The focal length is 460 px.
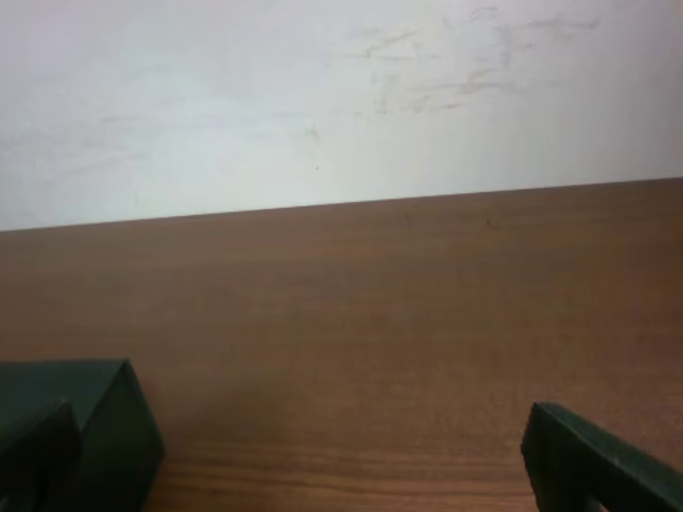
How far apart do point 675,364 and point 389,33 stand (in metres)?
0.42

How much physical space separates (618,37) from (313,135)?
14.01 inches

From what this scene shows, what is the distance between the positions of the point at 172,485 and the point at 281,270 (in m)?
0.25

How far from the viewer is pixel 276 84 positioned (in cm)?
56.9

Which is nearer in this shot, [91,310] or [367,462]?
[367,462]

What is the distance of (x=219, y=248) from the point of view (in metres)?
0.56

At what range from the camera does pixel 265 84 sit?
569mm

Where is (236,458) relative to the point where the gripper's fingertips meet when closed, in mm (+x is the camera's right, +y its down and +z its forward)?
(-58, 95, 196)

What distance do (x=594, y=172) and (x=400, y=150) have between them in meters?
0.24

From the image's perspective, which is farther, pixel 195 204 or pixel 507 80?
pixel 195 204

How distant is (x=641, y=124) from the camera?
574 millimetres

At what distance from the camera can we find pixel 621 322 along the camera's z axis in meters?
0.37

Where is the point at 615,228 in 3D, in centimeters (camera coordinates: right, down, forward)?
(28.2, -2.9, 50.3)

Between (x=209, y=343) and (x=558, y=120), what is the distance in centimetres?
48.0

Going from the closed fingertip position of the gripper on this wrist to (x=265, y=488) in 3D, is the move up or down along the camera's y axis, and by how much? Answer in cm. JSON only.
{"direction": "down", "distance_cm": 10.4}

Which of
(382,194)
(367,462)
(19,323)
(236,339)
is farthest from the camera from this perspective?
(382,194)

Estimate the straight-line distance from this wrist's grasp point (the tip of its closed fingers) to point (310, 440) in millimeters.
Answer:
222

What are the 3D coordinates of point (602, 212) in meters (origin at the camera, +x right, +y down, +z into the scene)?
(0.288, -0.048, 0.538)

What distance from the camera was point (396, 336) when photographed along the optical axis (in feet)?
1.25

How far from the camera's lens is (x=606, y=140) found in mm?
586

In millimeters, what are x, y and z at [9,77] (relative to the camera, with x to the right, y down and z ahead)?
(-442, -238, 571)

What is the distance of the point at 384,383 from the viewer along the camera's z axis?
0.34 m

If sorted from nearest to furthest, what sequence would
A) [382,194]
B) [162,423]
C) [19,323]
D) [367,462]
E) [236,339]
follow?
[367,462] → [162,423] → [236,339] → [19,323] → [382,194]

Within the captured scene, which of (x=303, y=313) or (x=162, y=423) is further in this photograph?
(x=303, y=313)

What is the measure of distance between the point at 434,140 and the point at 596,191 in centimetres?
20.5

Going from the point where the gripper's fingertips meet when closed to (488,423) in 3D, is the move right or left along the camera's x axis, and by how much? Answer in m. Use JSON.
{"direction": "right", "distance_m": 0.101}

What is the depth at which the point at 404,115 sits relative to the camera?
58.3cm
